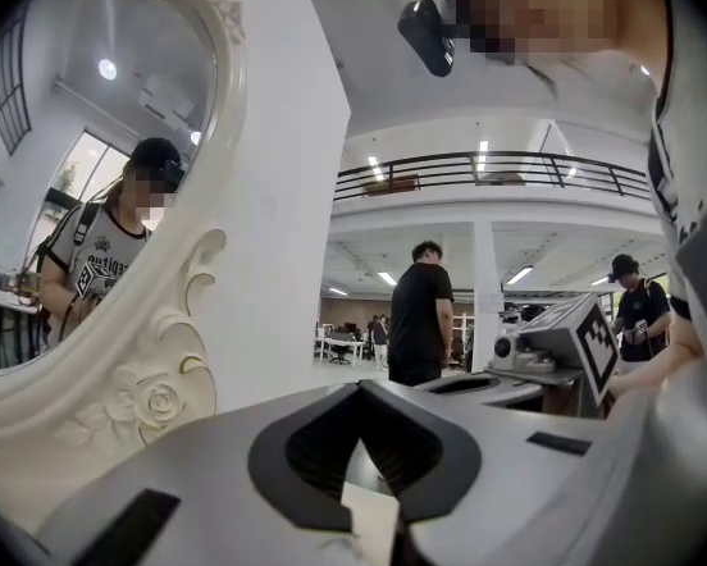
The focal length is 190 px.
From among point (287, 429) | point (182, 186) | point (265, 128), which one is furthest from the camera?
point (265, 128)

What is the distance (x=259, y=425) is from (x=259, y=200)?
379 mm

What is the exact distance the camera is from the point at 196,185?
184mm

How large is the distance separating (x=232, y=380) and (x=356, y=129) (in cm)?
288.1

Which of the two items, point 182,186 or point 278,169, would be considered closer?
point 182,186

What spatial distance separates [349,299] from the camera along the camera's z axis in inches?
160.90

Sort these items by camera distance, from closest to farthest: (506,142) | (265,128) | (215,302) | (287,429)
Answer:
(287,429) < (215,302) < (265,128) < (506,142)

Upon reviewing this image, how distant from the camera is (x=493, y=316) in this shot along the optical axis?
1787 mm

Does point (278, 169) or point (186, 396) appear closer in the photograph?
point (186, 396)

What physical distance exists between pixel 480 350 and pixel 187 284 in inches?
90.18

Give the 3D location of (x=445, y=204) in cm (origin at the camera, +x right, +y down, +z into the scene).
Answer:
(118.6, -102.9, 228.8)

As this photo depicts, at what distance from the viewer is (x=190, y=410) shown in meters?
0.173

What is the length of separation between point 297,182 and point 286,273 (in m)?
0.229

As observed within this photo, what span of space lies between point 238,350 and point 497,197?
113.05 inches

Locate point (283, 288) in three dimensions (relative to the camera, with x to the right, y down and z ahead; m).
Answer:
(-0.154, 0.012, 0.411)

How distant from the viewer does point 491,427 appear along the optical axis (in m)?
0.051

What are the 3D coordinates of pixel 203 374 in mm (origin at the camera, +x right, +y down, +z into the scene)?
(-200, 120, 201)

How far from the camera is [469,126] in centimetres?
198.2

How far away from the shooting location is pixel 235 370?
0.936 ft

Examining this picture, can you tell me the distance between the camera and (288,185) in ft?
1.345

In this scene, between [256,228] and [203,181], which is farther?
[256,228]

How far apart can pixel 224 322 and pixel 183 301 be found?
0.318 feet

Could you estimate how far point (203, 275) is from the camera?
0.206 m
